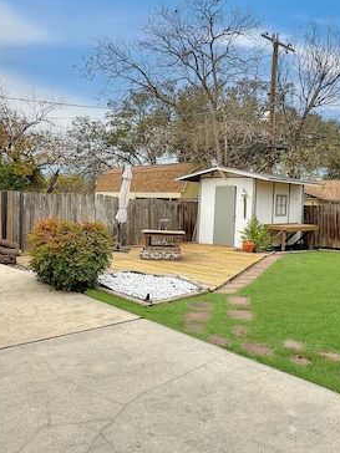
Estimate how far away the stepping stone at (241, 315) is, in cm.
505.1
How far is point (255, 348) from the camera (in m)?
3.805
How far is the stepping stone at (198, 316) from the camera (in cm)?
494.1
